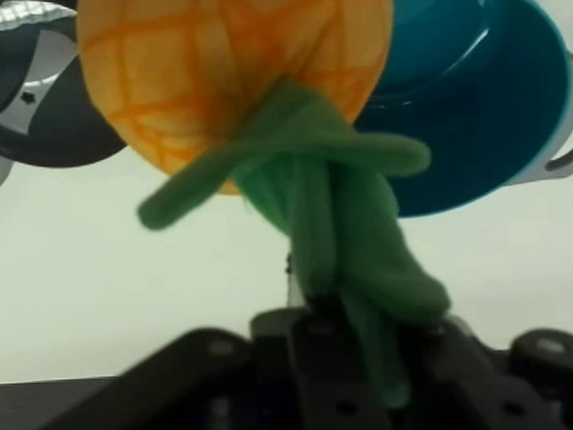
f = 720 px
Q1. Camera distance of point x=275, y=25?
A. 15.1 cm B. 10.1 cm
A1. A

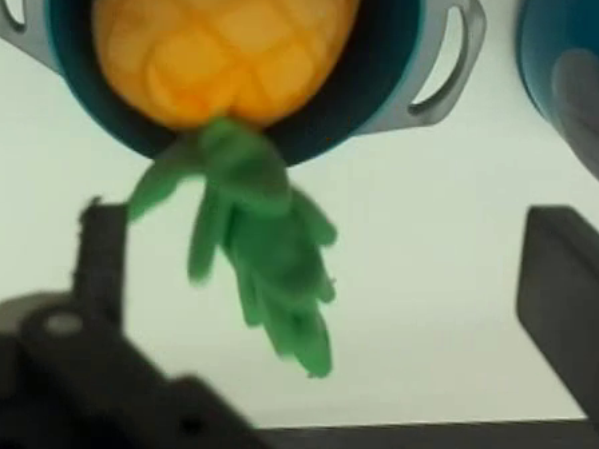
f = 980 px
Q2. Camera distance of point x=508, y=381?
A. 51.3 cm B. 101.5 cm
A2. A

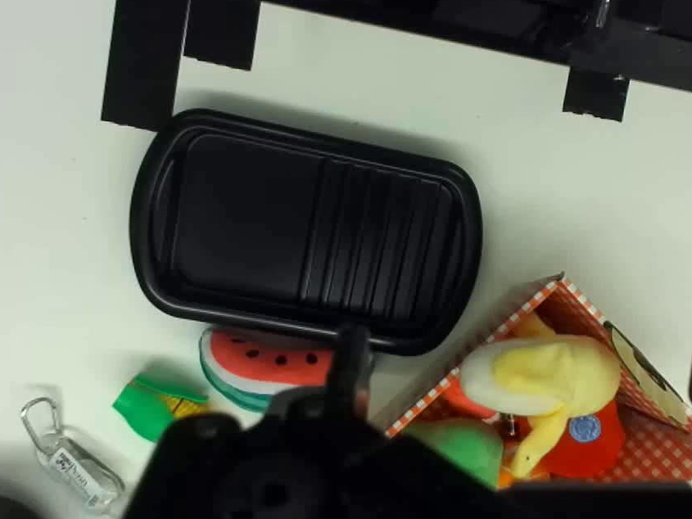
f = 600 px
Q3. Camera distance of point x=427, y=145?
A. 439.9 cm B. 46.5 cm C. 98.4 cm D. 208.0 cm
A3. B

